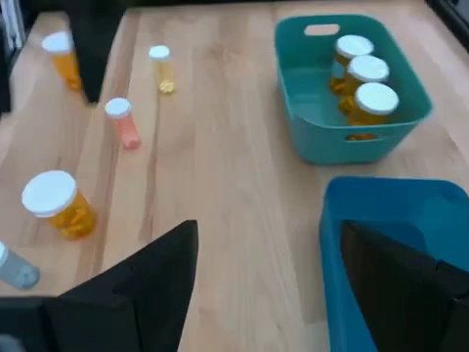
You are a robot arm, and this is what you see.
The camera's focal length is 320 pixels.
If the teal bin at column 319, row 130 swapped spots with whatever lies at the centre of the frame, would the centre item head right or left? Answer in JSON.
Answer: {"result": "right"}
Which direction, left or right, would a camera pan that heads toward the bottle at column 117, row 108? Answer in JSON.
Answer: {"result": "left"}
